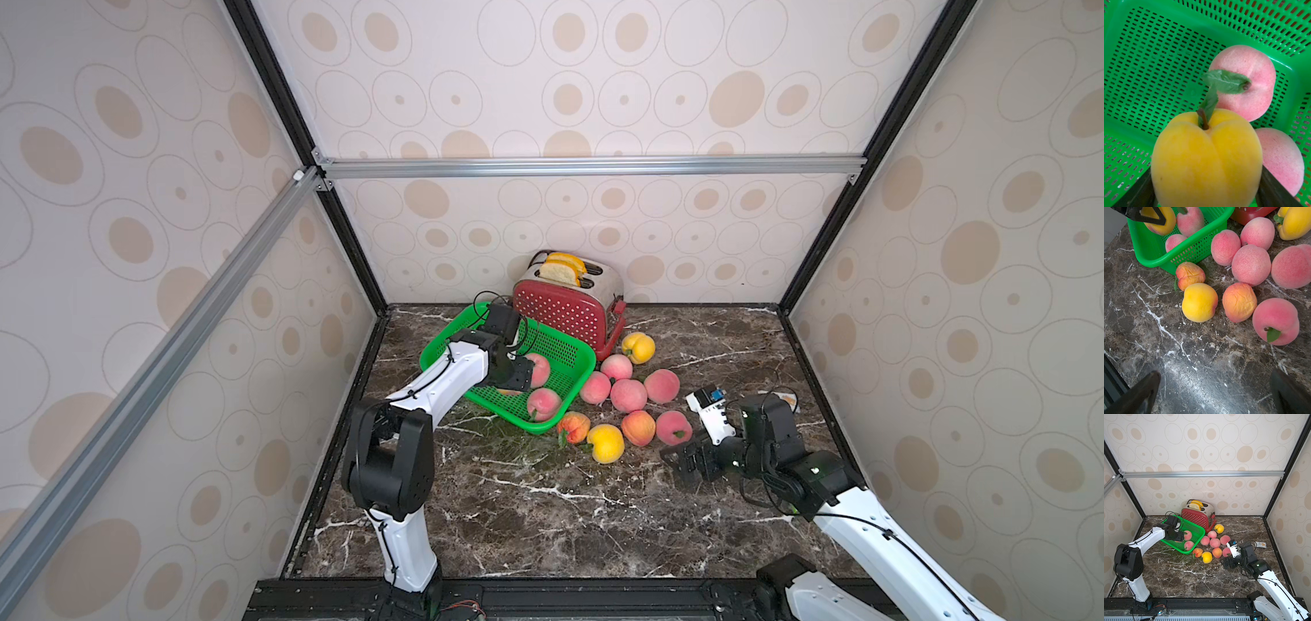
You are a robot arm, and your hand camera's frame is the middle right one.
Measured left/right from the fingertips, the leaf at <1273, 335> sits 0.087 metres right.
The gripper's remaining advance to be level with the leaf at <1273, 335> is 0.080 metres.
